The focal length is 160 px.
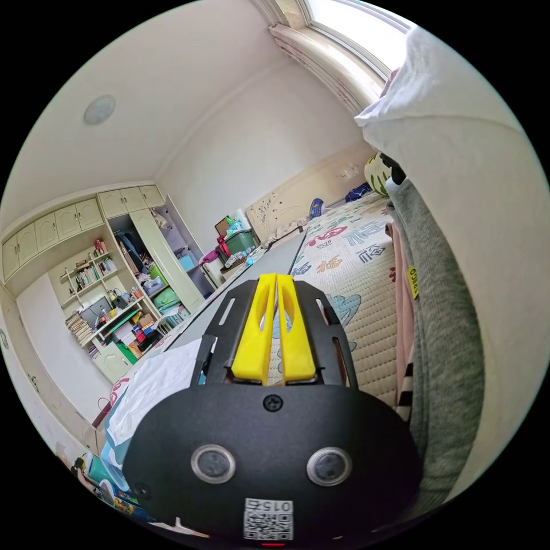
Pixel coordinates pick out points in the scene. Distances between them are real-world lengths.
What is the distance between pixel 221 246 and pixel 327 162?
221.8 cm

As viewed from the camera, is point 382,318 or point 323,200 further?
point 323,200

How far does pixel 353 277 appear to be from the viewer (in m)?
0.329

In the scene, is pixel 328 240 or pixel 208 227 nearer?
pixel 328 240

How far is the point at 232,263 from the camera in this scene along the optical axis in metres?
2.544

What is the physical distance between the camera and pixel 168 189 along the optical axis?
296.2cm

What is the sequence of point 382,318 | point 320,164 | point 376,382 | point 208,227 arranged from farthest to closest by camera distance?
point 208,227 > point 320,164 > point 382,318 > point 376,382

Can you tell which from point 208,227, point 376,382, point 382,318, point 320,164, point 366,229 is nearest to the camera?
point 376,382

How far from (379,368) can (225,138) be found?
3572mm

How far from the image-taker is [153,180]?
9.437ft

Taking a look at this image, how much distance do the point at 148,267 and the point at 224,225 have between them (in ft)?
5.754

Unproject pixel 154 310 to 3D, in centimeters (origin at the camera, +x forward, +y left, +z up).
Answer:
(238.2, 210.0, -54.1)

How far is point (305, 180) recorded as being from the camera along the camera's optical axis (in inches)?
88.76

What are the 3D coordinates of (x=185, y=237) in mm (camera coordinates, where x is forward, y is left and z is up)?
(3334, 2041, 953)

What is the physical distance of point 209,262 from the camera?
9.312 ft

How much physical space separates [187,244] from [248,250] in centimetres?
183.6

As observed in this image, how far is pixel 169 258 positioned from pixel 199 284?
0.968 metres

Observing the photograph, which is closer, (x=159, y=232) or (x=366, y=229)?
(x=366, y=229)

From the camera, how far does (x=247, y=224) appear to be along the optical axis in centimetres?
278.7

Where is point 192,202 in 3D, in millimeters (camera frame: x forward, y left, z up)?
(2958, 1721, 1608)

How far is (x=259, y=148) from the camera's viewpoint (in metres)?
2.229

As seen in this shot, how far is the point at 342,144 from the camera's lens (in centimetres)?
185.5

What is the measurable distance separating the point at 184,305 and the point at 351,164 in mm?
3812
